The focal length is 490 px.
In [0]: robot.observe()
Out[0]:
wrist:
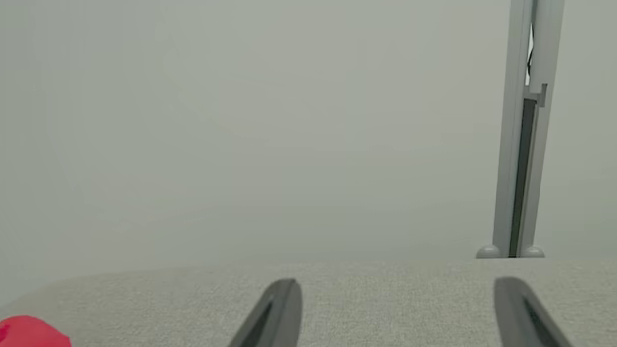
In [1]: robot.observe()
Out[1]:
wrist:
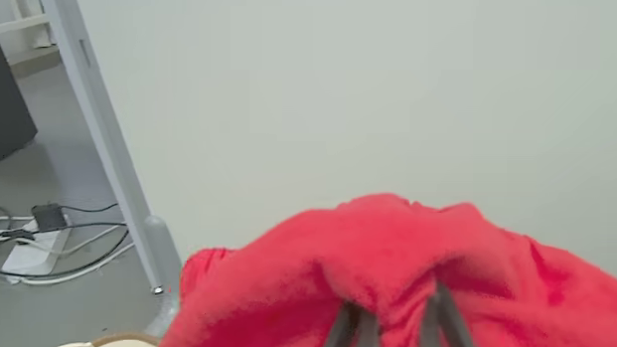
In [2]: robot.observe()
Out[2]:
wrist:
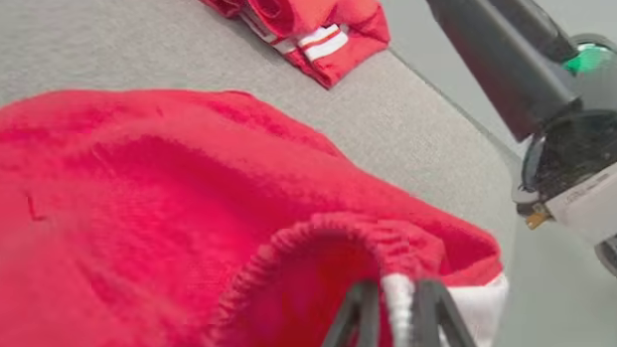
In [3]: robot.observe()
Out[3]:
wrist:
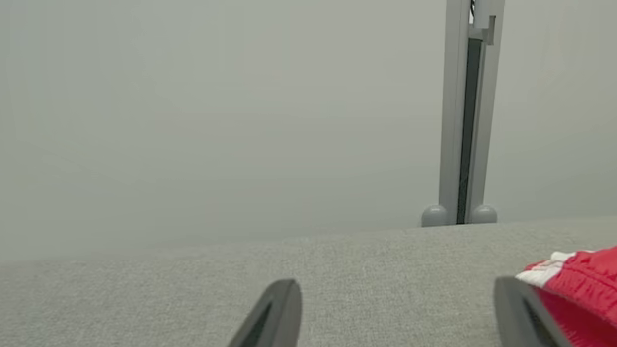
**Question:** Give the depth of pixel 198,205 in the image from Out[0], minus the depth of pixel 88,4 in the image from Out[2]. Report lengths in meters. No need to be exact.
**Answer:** 0.44

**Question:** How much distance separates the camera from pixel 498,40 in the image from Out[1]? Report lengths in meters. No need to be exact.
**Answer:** 0.52

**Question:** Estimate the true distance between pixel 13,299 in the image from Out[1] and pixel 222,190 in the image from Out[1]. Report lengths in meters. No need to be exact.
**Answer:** 0.68

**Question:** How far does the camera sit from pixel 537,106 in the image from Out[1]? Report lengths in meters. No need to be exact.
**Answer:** 0.53

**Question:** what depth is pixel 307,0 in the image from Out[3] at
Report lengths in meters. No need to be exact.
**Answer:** 0.65

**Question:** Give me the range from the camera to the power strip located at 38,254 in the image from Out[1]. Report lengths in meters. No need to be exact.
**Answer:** 1.25

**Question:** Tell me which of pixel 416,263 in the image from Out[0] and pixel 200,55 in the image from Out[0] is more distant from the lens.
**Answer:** pixel 200,55 in the image from Out[0]

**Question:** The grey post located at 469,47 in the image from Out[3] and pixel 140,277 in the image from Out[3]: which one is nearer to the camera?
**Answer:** pixel 140,277 in the image from Out[3]

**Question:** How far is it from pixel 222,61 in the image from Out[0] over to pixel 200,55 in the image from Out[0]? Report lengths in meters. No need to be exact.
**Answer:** 0.03

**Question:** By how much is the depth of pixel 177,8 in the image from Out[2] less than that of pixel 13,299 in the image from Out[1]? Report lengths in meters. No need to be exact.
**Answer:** 0.67

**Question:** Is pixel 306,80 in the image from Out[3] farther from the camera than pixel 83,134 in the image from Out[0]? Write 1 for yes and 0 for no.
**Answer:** 0

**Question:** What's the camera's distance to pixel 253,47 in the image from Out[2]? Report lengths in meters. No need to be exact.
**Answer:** 0.48

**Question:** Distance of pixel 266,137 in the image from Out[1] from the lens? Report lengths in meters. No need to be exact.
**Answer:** 0.70

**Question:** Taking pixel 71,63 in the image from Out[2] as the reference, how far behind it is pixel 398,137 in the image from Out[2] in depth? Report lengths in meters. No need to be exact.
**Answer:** 0.08

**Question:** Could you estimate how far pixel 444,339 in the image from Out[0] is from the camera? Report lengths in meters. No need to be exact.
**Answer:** 0.33

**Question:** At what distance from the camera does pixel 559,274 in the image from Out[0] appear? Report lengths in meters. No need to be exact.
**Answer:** 0.42

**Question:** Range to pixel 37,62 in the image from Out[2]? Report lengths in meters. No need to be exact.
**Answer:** 0.33

